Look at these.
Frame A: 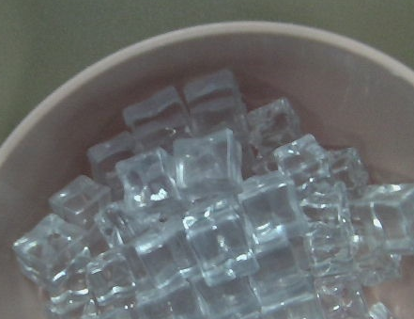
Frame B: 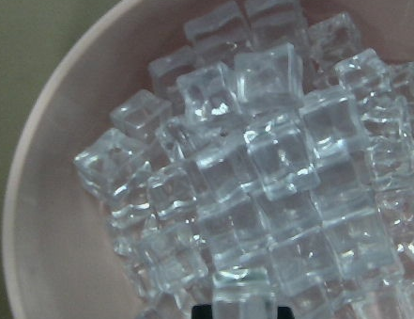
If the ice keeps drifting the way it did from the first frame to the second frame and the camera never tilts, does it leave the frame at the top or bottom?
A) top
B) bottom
A
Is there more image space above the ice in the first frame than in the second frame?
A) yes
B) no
A
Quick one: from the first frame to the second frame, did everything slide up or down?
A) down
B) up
B
